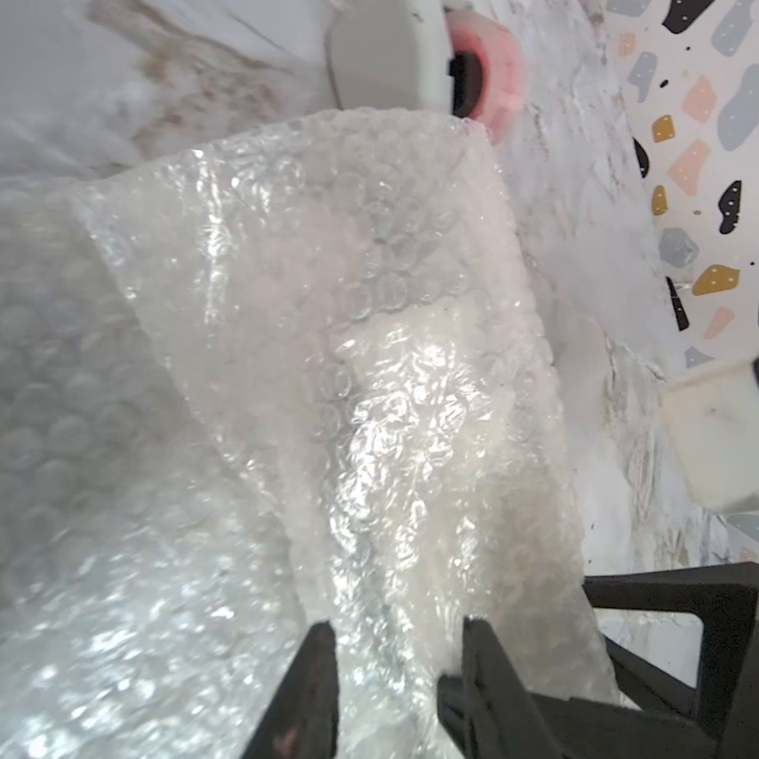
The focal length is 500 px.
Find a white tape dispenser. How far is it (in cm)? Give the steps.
Pixel: (389, 40)
Endpoints: (331, 25), (524, 66)
Span in pixels = √((524 - 331)² + (66 - 25)²) = 197 px
Physical span ≈ 8.2 cm
Distance from the camera = focal length · physical span / span in pixels = 500 · 8.2 / 197 = 20.8 cm
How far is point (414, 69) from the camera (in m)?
0.189
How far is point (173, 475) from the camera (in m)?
0.148
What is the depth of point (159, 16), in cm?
16.5
